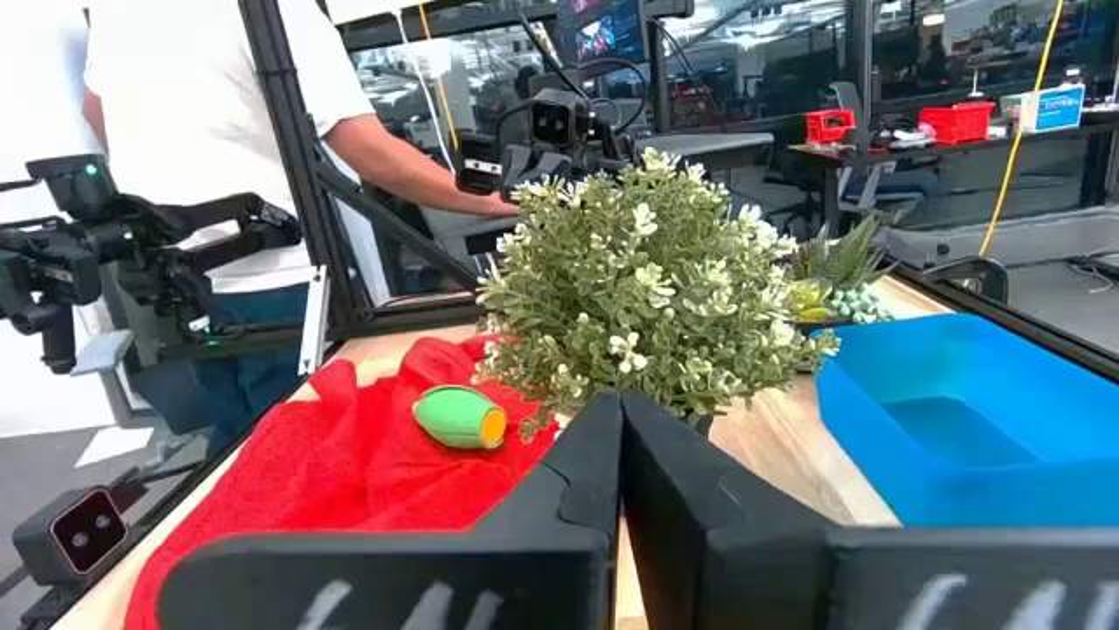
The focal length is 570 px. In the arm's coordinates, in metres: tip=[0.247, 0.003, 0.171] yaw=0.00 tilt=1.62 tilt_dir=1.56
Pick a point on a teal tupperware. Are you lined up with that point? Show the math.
Teal tupperware: pixel (962, 412)
Where the gripper would land if lowered straight down: below the image
Error right in the image ≈ 0.253 m
Error up in the image ≈ 0.270 m
Image right, in the arm's axes = (cos(yaw), sin(yaw)) = (cos(0.00), sin(0.00)) = (1.000, 0.000)
Image up, in the arm's axes = (-sin(yaw), cos(yaw)) = (0.000, 1.000)
Move = error right · image right + error up · image up = 0.253 · (1.000, 0.000) + 0.270 · (0.000, 1.000) = (0.253, 0.270) m
New position = tip + move = (0.247, 0.003) + (0.253, 0.270) = (0.500, 0.273) m
Length of the move = √(0.253² + 0.270²) = 0.370 m
Lined up (within 0.02 m)? 0.370 ≥ 0.02, so no
